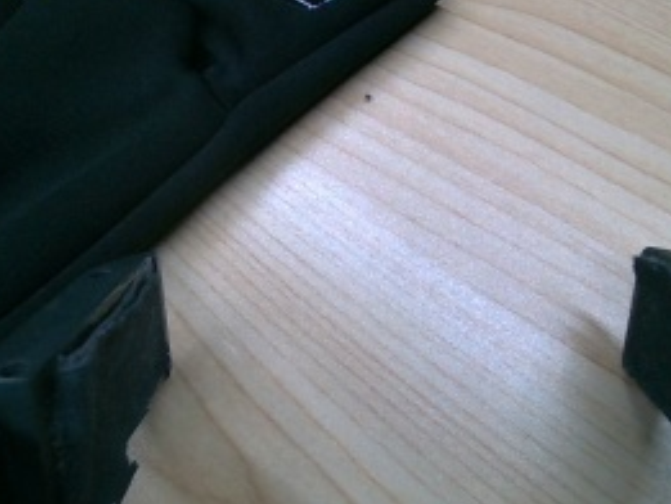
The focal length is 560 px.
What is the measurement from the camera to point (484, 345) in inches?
4.37

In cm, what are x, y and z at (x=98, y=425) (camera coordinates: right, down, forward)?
(-2.8, 2.0, 6.6)

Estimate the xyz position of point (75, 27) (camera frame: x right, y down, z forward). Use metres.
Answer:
(-0.058, -0.051, 0.125)

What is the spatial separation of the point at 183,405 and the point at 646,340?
0.266 ft

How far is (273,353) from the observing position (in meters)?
0.111

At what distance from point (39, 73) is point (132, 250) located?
0.042m

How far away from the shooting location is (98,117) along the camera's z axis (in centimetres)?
11.3

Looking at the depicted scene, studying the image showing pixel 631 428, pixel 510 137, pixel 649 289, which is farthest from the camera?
pixel 510 137

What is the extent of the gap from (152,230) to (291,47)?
2.12 inches

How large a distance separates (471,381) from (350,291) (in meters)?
0.030

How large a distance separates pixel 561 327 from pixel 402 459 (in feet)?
0.136

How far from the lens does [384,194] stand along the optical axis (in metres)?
0.124

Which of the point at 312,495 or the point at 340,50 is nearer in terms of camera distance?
the point at 312,495

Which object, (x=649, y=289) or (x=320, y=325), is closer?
(x=649, y=289)

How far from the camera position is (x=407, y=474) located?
0.332 ft

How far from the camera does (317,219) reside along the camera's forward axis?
0.122 meters

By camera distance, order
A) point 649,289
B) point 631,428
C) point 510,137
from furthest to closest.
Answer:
point 510,137 > point 631,428 > point 649,289

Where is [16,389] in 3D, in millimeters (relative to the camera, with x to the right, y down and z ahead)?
(-32, 14, 57)

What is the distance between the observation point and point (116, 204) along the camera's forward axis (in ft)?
0.330

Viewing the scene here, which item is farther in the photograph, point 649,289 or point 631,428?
point 631,428

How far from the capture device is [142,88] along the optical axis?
0.410 ft

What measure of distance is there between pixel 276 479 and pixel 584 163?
0.310 feet

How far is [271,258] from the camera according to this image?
11.9 centimetres
